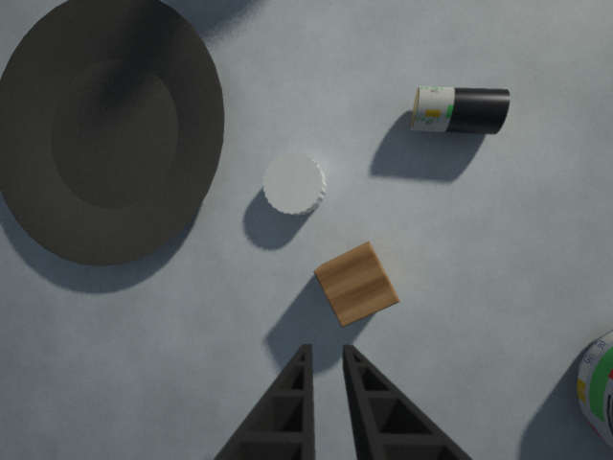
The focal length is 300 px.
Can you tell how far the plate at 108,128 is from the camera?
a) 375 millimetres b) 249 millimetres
b

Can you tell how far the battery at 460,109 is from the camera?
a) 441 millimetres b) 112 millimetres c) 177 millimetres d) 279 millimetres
c

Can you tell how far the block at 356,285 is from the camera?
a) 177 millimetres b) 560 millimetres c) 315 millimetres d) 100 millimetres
a

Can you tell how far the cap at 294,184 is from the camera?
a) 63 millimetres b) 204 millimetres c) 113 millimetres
b

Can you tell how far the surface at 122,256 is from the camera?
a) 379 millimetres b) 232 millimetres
b

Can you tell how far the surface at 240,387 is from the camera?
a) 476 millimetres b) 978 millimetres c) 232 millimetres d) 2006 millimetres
c

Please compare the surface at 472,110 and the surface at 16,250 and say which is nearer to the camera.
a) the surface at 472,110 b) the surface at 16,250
a

